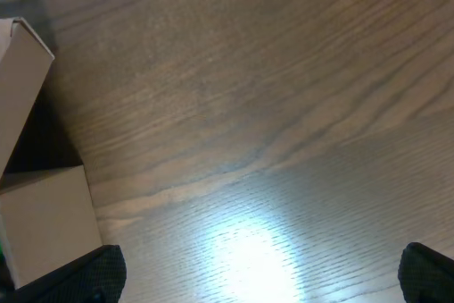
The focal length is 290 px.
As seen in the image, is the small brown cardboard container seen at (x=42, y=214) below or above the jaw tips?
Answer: above
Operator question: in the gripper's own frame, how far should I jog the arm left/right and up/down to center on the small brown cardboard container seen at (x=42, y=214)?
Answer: left 17.8 cm; down 6.6 cm
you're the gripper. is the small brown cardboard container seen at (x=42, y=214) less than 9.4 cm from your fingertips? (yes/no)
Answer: no
